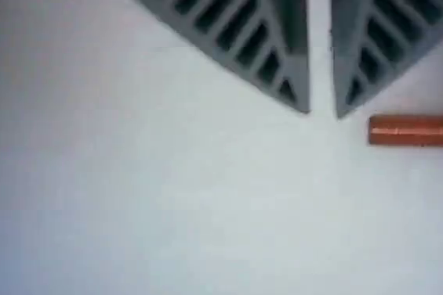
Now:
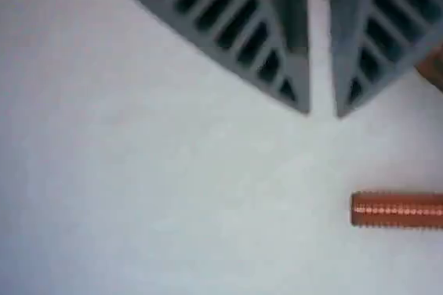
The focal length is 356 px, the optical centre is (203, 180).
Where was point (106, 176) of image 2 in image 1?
[100, 212]
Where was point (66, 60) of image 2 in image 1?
[65, 106]
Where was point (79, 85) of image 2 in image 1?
[77, 129]
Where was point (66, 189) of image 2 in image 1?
[63, 225]
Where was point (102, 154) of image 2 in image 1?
[97, 192]
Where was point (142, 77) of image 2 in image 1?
[135, 121]
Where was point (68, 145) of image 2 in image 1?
[66, 184]
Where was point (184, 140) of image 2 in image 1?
[173, 178]
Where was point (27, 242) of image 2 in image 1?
[27, 274]
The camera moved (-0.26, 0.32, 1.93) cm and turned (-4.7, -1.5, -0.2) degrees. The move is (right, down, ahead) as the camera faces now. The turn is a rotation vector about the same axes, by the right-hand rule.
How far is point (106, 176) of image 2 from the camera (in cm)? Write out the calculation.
In image 1: (100, 212)
Lens distortion: small
Without the rotation = (100, 212) rotated by (4.7, 1.5, 0.2) degrees = (110, 182)
Disparity in y = 182 - 176 = 6 px, too small to triangulate
Estimated depth ≈ 18.7 cm
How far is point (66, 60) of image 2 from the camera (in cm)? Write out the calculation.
In image 1: (65, 106)
Lens distortion: small
Without the rotation = (65, 106) rotated by (4.7, 1.5, 0.2) degrees = (73, 75)
Disparity in y = 75 - 60 = 15 px
Pixels from centre = 75 - 180 = -105 px
Depth = (focal length × move down - pixels from centre × move ahead) / disparity = (356 × 0.32 - (-105) × 1.93) / 15 = (113.92 - (-202.65)) / 15 = 316.57 / 15 = 21.1 cm
